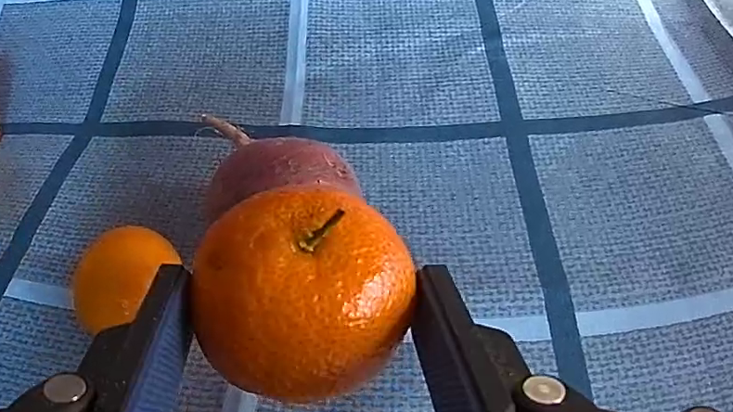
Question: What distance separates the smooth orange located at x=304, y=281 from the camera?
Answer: Depth: 100 mm.

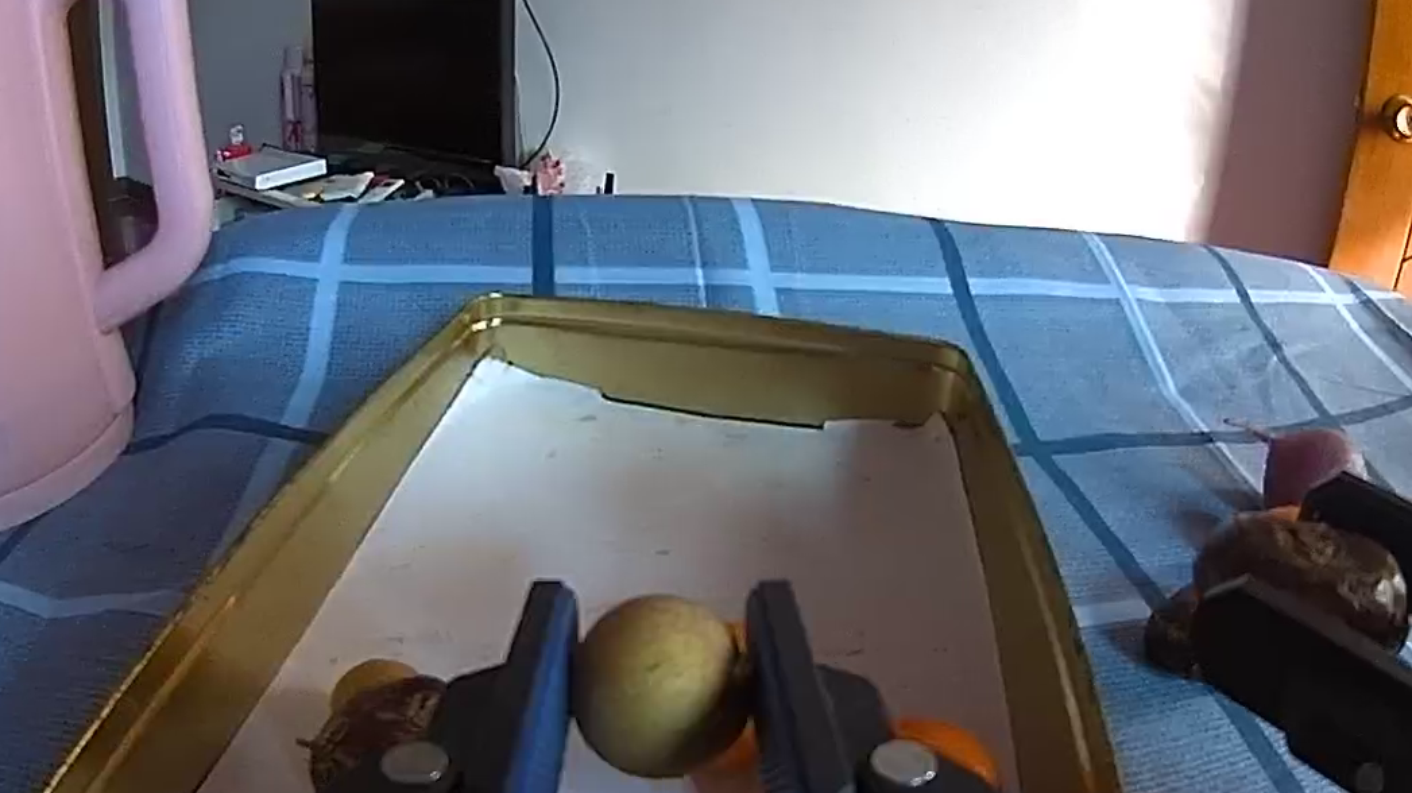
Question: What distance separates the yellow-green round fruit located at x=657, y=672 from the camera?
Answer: Depth: 99 mm.

